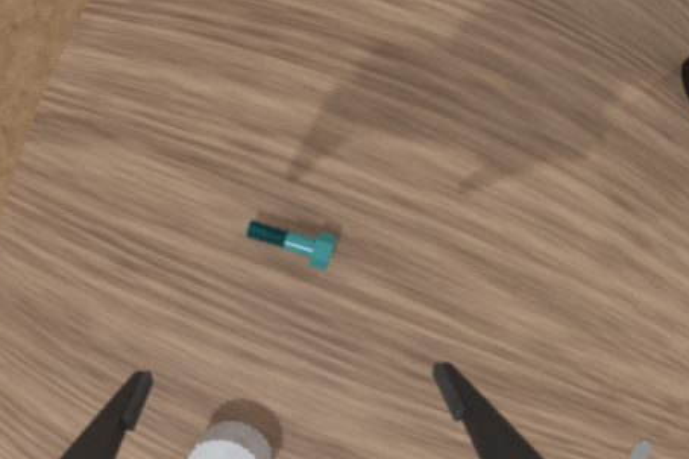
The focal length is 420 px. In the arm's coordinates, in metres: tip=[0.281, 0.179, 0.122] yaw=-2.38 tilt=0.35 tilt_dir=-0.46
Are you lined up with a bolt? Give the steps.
Bolt: at (295, 242)
Spot straight below the gripper: (315, 315)
Gap right in the picture ~ -0.009 m
Gap up in the picture ~ 0.038 m
Picture right, in the arm's axes = (cos(yaw), sin(yaw)) = (cos(-2.38), sin(-2.38)) = (-0.724, -0.690)
Picture up, in the arm's axes = (-sin(yaw), cos(yaw)) = (0.690, -0.724)
Move = gap right * picture right + gap up * picture up = -0.009 * (-0.724, -0.690) + 0.038 * (0.690, -0.724) = (0.033, -0.021) m
Target = tip + move = (0.281, 0.179) + (0.033, -0.021) = (0.314, 0.158) m
Distance to move = sqrt(0.033**2 + (-0.021)**2) = 0.039 m
Lined up (within 0.02 m)? 0.039 >= 0.02, so no
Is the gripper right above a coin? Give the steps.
Coin: at (639, 453)
Spot straight below the gripper: (315, 315)
Gap right in the picture ~ 0.220 m
Gap up in the picture ~ -0.106 m
Picture right, in the arm's axes = (cos(yaw), sin(yaw)) = (cos(-2.38), sin(-2.38)) = (-0.724, -0.690)
Picture up, in the arm's axes = (-sin(yaw), cos(yaw)) = (0.690, -0.724)
Move = gap right * picture right + gap up * picture up = 0.220 * (-0.724, -0.690) + (-0.106) * (0.690, -0.724) = (-0.232, -0.075) m
Target = tip + move = (0.281, 0.179) + (-0.232, -0.075) = (0.049, 0.104) m
Distance to move = sqrt((-0.232)**2 + (-0.075)**2) = 0.244 m
Lined up (within 0.02 m)? 0.244 >= 0.02, so no
